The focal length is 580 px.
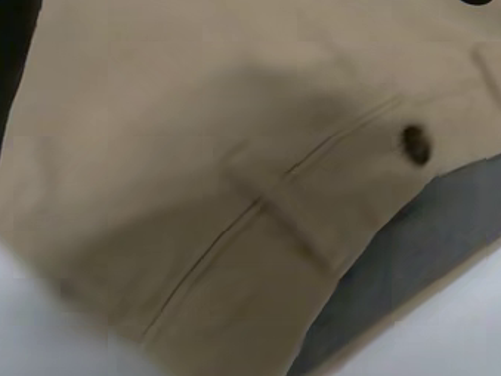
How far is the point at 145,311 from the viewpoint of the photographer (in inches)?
7.50

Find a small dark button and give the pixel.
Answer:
(416, 142)

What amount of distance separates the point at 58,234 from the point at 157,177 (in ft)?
0.134

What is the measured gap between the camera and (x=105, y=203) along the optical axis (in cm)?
20.5

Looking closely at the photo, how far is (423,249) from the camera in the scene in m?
0.246

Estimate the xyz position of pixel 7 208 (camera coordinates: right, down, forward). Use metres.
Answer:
(-0.078, 0.007, 0.195)

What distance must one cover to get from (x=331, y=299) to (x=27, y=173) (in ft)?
0.383

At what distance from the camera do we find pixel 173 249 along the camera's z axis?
8.00 inches

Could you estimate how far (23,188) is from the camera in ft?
0.653

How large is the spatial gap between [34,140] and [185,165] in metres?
0.053

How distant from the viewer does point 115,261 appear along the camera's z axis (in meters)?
0.196

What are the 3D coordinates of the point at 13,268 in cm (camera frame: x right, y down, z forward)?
(-7.3, 2.5, 18.5)

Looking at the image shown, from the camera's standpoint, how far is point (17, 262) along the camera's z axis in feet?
0.609

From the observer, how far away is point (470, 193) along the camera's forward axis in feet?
0.900

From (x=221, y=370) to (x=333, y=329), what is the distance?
46mm
